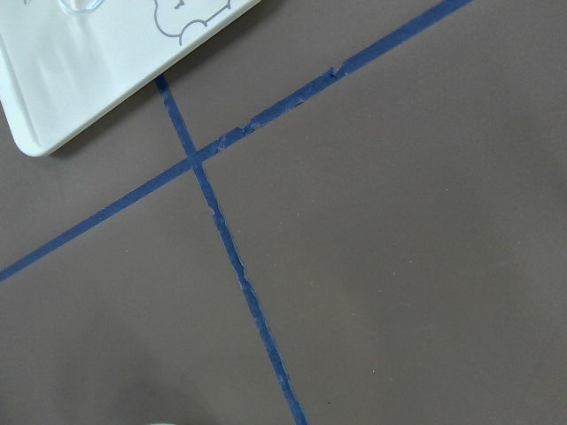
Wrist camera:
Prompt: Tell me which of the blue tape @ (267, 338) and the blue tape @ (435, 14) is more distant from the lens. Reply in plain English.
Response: The blue tape @ (267, 338), I'd say.

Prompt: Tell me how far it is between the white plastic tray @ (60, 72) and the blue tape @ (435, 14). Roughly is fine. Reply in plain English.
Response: 33 centimetres

